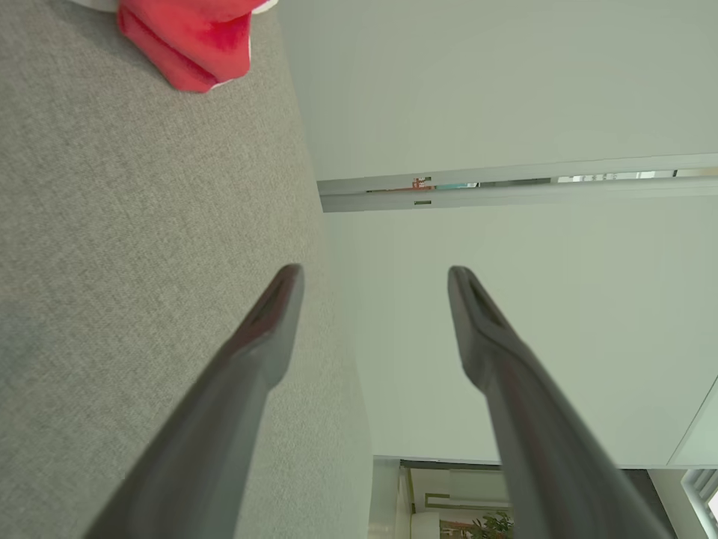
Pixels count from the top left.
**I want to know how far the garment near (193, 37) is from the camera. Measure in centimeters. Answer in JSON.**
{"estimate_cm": 15.4}

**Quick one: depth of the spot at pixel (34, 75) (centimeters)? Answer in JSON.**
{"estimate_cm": 11.9}

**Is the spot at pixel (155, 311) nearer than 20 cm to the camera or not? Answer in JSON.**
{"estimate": true}

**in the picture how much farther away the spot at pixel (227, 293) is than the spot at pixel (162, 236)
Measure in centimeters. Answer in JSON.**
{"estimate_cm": 5.2}

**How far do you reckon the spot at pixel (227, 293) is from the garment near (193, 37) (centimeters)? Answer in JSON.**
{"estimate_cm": 13.8}

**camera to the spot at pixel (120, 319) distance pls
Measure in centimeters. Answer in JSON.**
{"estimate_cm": 15.5}

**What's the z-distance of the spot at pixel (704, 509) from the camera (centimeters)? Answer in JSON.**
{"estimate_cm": 270.7}

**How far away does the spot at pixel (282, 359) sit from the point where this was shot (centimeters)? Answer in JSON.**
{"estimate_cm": 8.7}

